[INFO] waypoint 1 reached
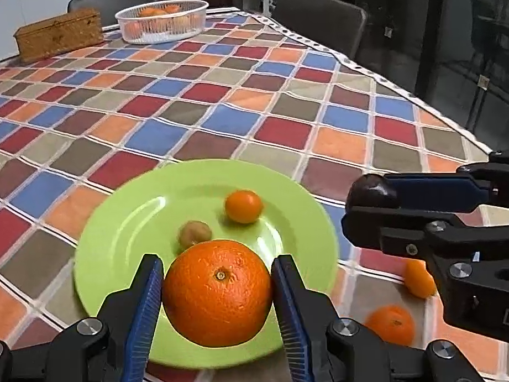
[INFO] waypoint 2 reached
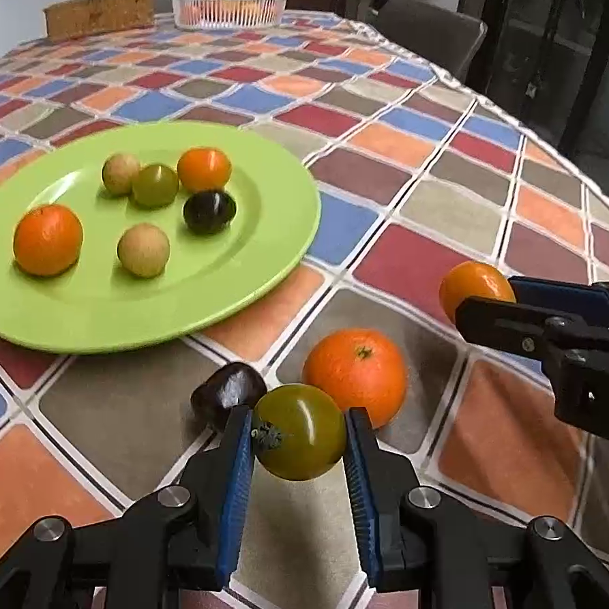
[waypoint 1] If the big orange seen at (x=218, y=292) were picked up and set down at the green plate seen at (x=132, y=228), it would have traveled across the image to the left.
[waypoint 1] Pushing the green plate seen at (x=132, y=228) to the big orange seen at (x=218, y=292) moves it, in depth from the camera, closer
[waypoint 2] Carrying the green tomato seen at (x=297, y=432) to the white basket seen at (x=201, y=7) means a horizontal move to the left in the frame.
